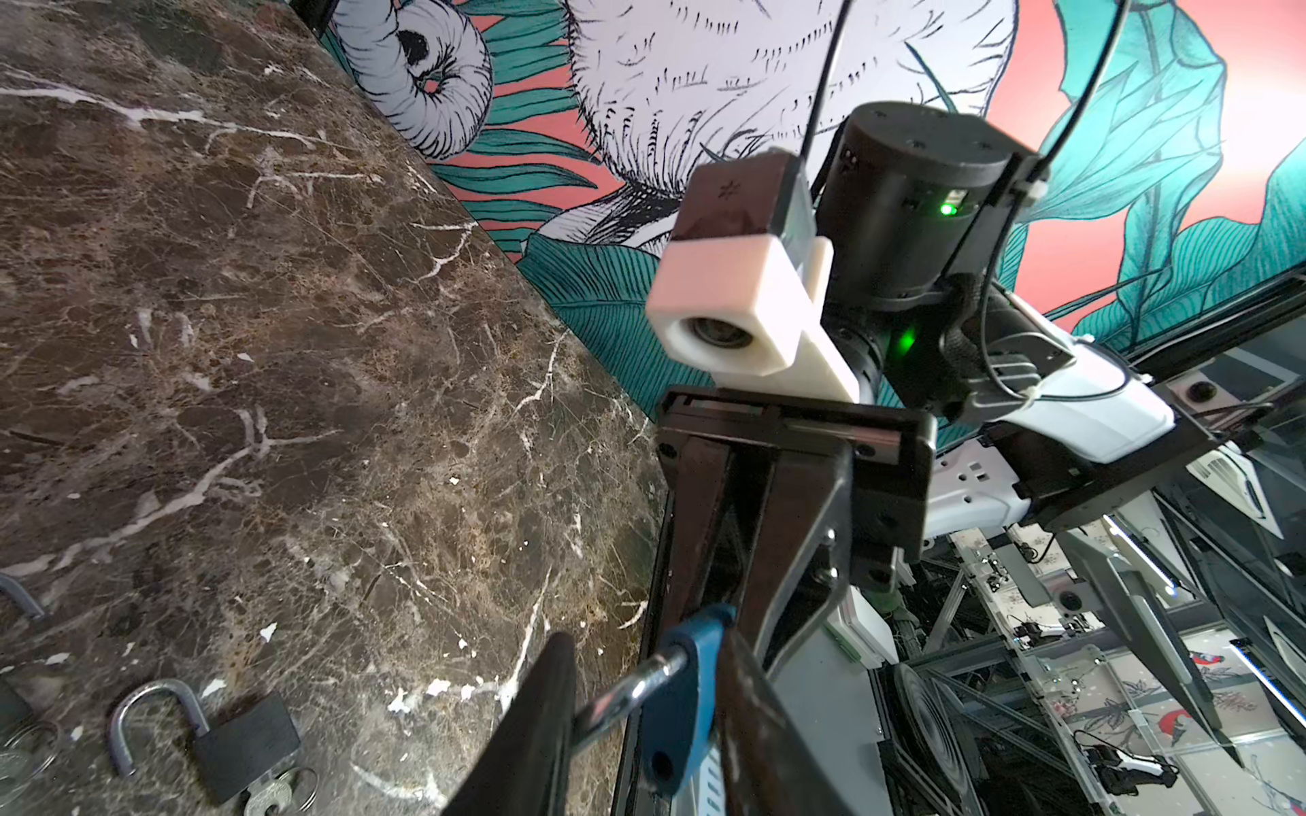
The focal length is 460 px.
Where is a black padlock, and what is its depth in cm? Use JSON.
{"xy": [242, 749], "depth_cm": 20.4}
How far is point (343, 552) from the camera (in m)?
0.28
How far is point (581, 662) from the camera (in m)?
0.38
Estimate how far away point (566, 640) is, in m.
0.09
